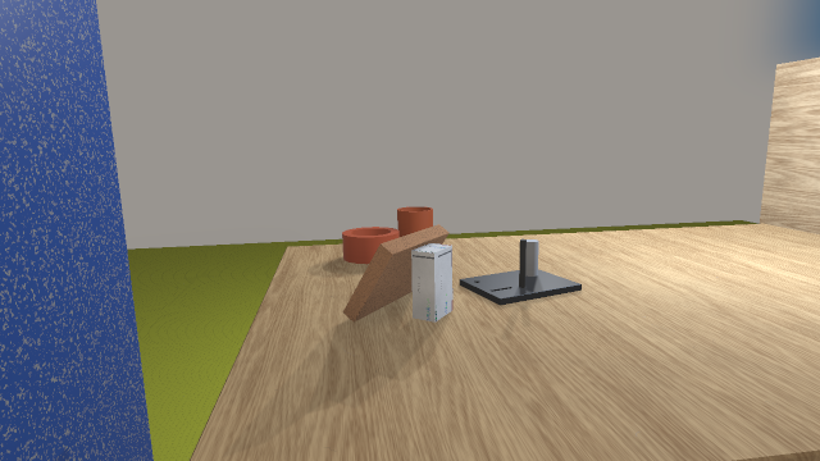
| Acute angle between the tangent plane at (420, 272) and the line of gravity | 0 degrees |
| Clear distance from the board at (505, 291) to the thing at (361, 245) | 0.187m |
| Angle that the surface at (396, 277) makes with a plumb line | 33 degrees |
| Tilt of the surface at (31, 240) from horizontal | 90 degrees |
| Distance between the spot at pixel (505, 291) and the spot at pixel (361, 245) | 0.297m |
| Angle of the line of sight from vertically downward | 80 degrees |
